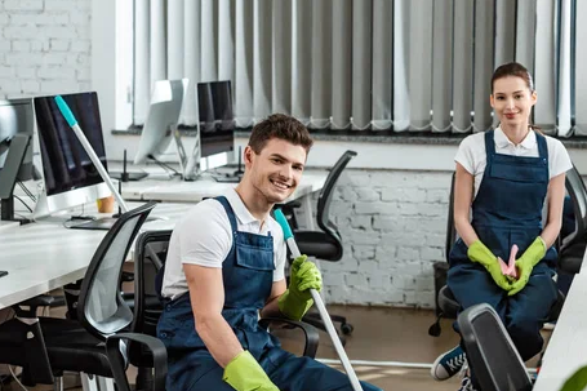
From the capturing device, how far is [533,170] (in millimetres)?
3895

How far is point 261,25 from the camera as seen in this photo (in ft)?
19.9

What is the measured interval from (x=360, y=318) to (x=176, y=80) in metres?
1.53

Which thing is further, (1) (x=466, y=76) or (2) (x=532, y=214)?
(1) (x=466, y=76)

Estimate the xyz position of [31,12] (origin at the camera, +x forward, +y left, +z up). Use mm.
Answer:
(6309, 1466, 1026)

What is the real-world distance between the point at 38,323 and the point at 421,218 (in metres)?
3.17

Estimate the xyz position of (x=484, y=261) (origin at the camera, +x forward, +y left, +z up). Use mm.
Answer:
(3753, -633, -218)

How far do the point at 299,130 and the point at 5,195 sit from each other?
1.84 meters

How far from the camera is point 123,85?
6309 mm

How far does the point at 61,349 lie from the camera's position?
3225mm

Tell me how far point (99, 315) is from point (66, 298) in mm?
389

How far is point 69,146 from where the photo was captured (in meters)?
4.20

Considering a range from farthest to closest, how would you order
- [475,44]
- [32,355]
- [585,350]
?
[475,44]
[32,355]
[585,350]

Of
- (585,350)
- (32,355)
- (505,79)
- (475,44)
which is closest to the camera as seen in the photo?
(585,350)

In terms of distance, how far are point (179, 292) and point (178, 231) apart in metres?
0.16

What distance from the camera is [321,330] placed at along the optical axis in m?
5.36

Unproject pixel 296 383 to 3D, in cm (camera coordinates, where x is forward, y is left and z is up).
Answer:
(267, -1, -44)

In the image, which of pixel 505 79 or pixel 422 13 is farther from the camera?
pixel 422 13

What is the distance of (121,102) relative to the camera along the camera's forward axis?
6315mm

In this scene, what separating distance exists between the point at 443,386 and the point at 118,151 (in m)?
2.61

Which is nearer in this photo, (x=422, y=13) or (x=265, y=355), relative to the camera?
(x=265, y=355)

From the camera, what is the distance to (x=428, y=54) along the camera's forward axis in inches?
232

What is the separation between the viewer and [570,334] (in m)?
2.51
